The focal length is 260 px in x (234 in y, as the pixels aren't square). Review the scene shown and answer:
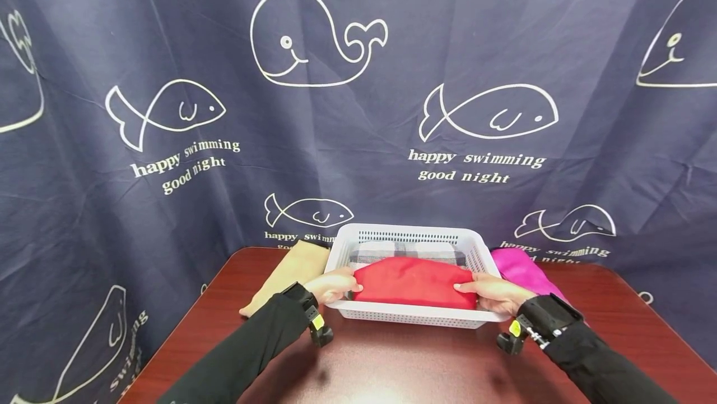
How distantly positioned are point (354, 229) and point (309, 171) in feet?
0.690

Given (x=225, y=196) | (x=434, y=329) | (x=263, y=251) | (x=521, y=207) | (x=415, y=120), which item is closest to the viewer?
(x=415, y=120)

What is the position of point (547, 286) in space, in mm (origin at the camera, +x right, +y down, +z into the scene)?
(398, 202, 561)

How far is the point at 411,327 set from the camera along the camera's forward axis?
54.6 centimetres

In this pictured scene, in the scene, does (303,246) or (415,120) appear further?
(303,246)

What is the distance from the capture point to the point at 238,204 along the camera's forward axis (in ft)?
2.266

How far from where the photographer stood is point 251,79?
49.0cm

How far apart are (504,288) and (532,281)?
0.214 meters

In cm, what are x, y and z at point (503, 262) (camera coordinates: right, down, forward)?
(33.7, 16.1, 62.4)

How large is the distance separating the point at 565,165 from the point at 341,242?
19.68 inches

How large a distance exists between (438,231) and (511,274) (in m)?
0.192

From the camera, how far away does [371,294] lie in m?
0.496

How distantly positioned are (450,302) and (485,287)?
7.8 centimetres

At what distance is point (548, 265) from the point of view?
70.4 centimetres

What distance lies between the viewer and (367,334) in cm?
53.0

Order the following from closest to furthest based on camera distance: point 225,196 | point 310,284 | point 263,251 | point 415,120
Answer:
point 310,284
point 415,120
point 225,196
point 263,251

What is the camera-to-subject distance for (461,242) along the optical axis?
65.9cm

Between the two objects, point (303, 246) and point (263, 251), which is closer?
point (303, 246)

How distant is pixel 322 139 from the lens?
0.543 meters

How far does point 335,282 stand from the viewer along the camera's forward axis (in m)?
0.431

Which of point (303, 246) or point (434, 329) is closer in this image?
point (434, 329)

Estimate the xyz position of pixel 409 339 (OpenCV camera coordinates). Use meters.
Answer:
(0.094, 0.304, 0.518)

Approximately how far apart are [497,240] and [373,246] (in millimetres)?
332
